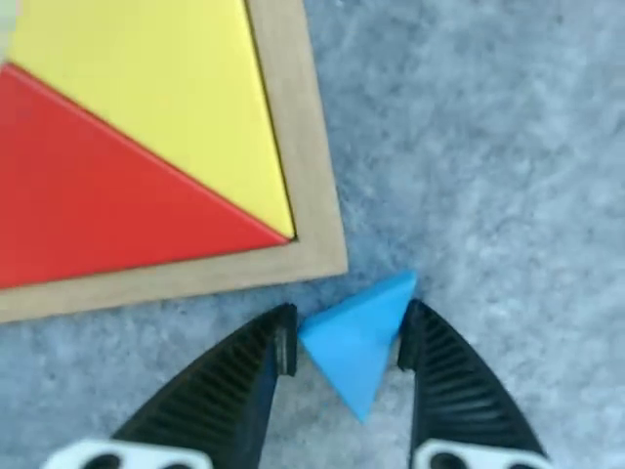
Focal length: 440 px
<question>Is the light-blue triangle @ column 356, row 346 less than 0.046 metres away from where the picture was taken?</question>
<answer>no</answer>
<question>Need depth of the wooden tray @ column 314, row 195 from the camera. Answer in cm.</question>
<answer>9.5 centimetres or so.</answer>
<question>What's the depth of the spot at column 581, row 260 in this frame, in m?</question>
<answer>Estimated at 0.109 metres.</answer>
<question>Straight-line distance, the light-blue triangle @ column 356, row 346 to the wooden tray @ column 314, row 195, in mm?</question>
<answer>That's roughly 42 millimetres.</answer>
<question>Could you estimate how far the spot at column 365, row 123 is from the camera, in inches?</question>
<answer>3.8 inches or so.</answer>
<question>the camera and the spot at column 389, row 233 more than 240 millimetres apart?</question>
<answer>no</answer>
